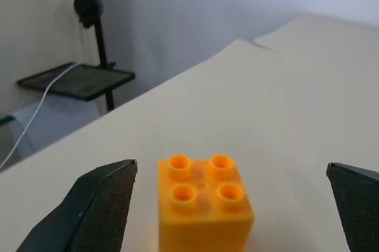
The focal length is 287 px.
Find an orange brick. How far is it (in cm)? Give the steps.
Pixel: (203, 220)
Endpoints: (159, 220), (254, 219)
Apparent size = sqrt((254 - 159)**2 + (220 - 219)**2) = 95 px
Physical size ~ 3.3 cm
Distance = focal length * physical size / apparent size = 287 * 3.3 / 95 = 10.0 cm
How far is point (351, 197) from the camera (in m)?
0.09
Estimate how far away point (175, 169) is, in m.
0.11
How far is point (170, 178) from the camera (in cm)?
11.0
